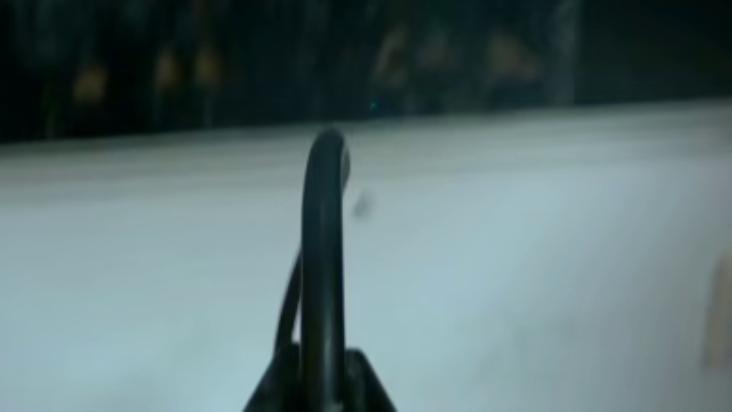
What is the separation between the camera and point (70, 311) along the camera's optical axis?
61.9 cm

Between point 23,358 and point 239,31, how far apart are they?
0.42 meters

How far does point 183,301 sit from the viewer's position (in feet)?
2.03

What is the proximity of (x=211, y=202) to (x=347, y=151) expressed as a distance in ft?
0.45

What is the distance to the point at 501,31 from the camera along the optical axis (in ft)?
1.75

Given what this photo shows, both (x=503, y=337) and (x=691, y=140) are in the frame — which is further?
(x=503, y=337)

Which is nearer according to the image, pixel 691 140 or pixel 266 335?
pixel 691 140

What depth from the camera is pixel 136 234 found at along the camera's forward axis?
586mm

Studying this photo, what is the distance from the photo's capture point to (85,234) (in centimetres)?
58.4

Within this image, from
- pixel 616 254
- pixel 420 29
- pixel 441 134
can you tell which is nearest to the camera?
pixel 420 29

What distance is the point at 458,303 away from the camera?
0.63 metres

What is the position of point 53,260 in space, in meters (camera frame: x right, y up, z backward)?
(-0.312, -0.055, -0.595)

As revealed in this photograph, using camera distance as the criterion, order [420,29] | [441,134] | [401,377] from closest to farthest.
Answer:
1. [420,29]
2. [441,134]
3. [401,377]

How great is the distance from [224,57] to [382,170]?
175 mm

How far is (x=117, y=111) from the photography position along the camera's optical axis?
0.54m

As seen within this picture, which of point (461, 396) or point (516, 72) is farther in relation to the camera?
point (461, 396)

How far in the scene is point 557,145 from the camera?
568 millimetres

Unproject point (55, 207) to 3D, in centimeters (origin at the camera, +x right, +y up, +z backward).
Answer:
(-30.0, -0.2, -57.2)

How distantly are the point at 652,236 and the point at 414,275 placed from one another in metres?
0.23

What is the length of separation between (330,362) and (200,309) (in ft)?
1.86

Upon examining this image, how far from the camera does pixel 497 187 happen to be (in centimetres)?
57.8

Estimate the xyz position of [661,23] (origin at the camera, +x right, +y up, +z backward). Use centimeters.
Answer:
(26.1, 16.2, -54.4)

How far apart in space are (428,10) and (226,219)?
0.27 m
